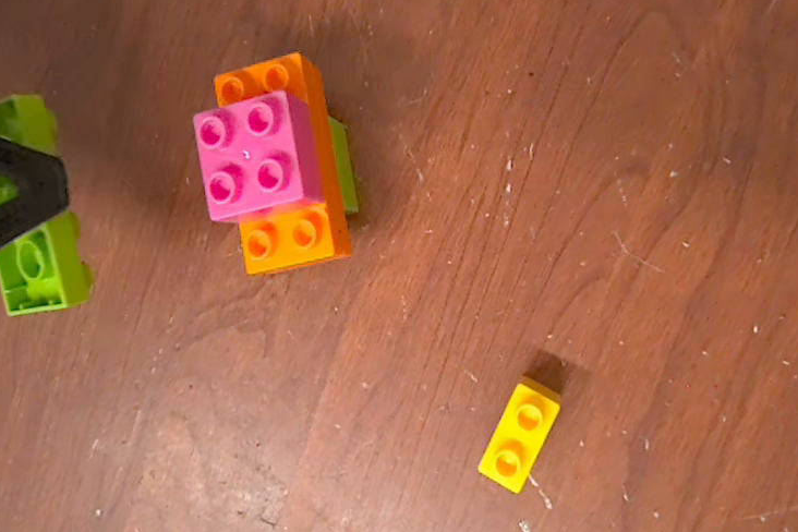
1. The pink block near (254, 138) — how wide is it in reality, in inches? Number only.
1.4
2. Depth of the yellow brick near (530, 415) from the viewer, in inches? Number only.
9.4
3. what depth is the pink block near (254, 138) at
[inches] Number only.
8.7
